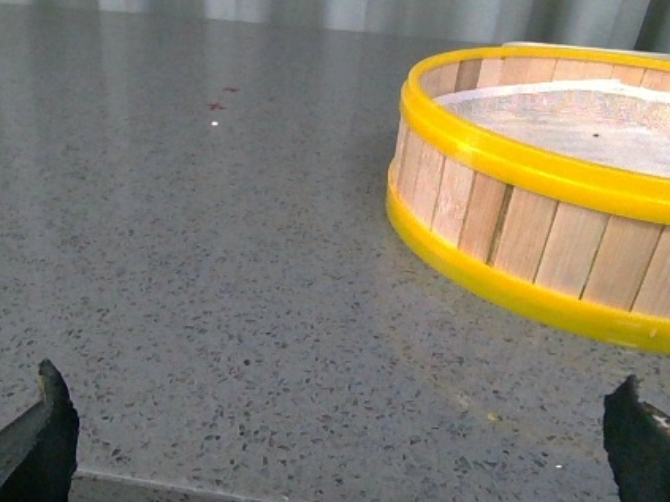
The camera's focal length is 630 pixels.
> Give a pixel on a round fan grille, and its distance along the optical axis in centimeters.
I can't find the round fan grille in this picture.
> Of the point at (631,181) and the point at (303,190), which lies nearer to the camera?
Should be the point at (631,181).
